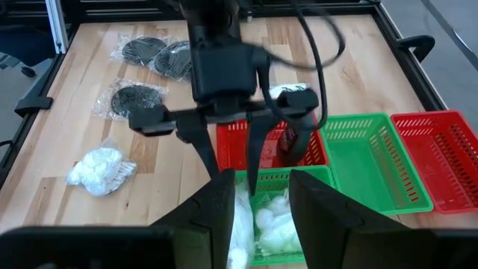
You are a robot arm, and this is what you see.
(1) How far does the TCP still need to travel forward to reach the level of the green tray seen at (374, 172) (centimetres)? A rough figure will do.
Solution: Around 24 centimeters
(2) Sideways adjustment for the green tray seen at (374, 172) (centimetres)? A rough figure will do.
Solution: Right: 20 centimeters
